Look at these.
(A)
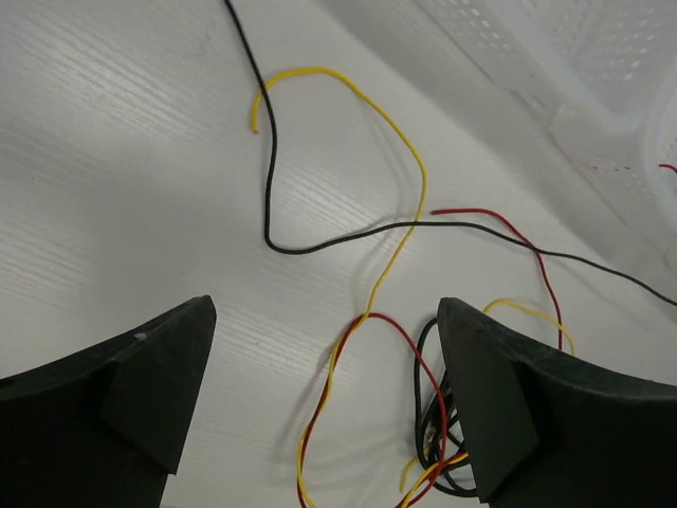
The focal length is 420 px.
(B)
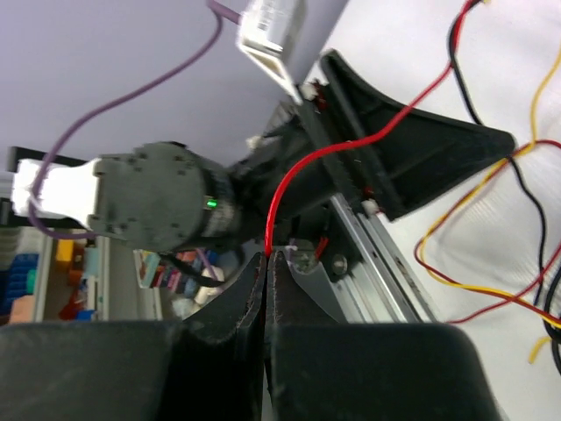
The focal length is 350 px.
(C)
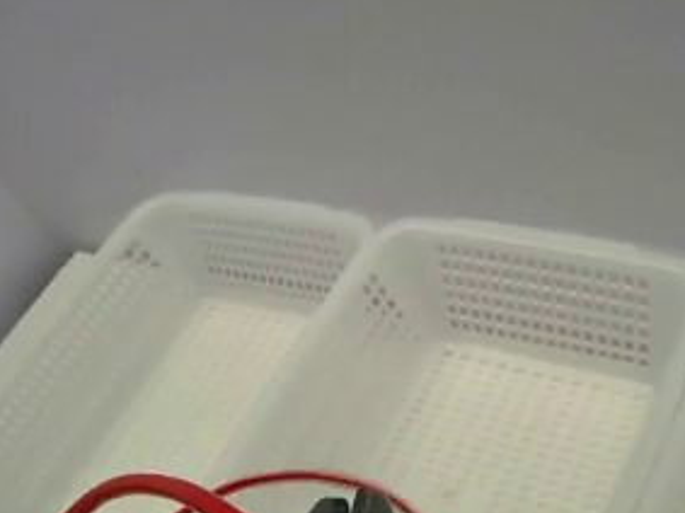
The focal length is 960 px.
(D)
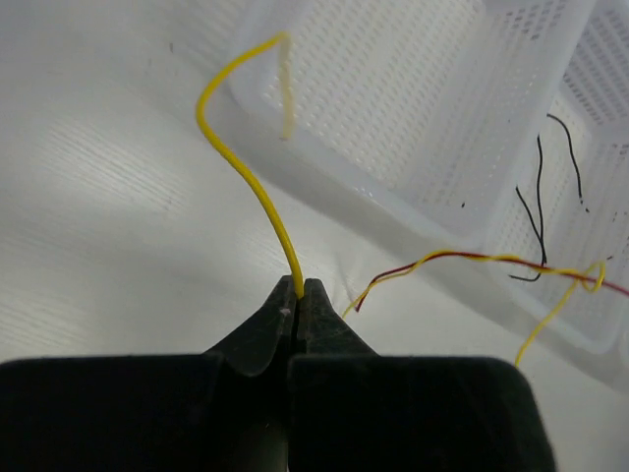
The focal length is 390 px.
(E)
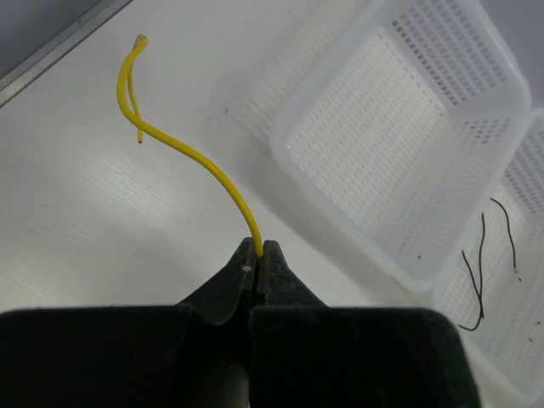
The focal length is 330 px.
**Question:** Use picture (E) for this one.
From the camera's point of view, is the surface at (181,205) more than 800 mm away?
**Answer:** no

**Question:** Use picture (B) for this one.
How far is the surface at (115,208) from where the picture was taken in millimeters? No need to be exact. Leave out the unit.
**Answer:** 192

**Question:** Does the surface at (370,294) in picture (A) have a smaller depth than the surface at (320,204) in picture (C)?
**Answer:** yes

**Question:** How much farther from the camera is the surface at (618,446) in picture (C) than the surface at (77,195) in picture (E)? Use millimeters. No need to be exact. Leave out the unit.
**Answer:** 318

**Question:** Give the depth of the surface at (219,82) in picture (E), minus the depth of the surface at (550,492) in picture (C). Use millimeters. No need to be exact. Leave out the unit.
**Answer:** -251

